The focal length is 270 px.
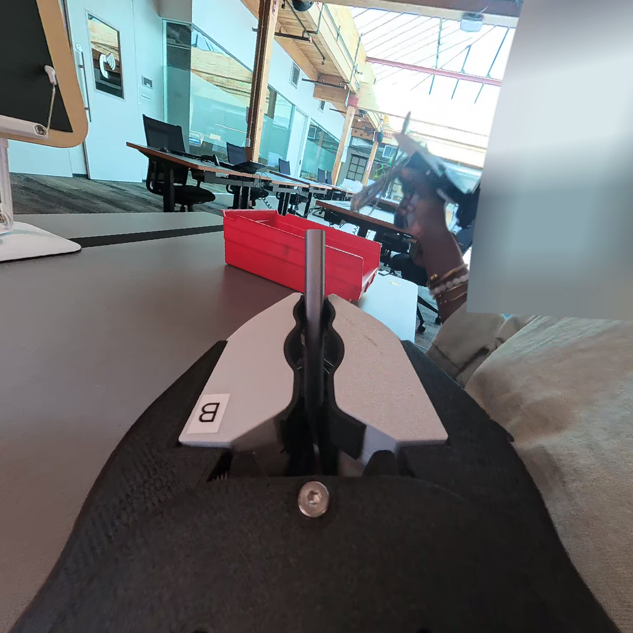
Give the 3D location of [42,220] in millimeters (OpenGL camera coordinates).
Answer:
(-523, 184, -507)

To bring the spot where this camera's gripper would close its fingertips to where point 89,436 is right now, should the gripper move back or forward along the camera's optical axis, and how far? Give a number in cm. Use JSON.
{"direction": "forward", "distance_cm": 4.5}

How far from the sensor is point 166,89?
4614mm

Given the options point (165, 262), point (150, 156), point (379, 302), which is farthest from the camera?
point (150, 156)

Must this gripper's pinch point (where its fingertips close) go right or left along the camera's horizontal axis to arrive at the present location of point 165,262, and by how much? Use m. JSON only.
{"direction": "left", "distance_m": 0.271}

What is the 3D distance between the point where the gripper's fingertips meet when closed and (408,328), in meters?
0.389

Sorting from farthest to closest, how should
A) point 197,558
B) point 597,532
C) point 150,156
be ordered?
point 150,156
point 597,532
point 197,558

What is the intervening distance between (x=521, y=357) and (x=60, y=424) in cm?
36.6

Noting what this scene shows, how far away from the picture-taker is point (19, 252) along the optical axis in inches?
14.69

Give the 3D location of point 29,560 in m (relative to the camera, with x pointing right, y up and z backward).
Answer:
(-0.140, -0.120, -0.130)

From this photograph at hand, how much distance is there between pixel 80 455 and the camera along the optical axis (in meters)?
0.176

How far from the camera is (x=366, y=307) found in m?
0.527

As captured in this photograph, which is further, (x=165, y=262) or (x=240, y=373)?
(x=165, y=262)

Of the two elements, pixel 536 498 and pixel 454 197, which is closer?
pixel 536 498

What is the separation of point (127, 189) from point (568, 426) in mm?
5380

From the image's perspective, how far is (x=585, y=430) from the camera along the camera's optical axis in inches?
5.86

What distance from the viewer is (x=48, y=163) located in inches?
141.76

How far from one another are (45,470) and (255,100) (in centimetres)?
526.7

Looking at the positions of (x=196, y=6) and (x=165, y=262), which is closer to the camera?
(x=165, y=262)

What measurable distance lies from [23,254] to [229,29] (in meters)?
6.545

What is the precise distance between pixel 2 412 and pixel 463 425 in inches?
11.30

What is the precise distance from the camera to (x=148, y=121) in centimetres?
251.1

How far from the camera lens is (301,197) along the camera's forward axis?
476.4cm

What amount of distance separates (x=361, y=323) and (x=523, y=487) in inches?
2.49

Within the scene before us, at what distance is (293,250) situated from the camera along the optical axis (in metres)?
0.471

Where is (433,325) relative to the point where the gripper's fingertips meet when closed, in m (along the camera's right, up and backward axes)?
(1.025, -0.089, -2.191)

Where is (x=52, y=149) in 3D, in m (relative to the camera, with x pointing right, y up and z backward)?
(-3.559, 2.247, -3.581)
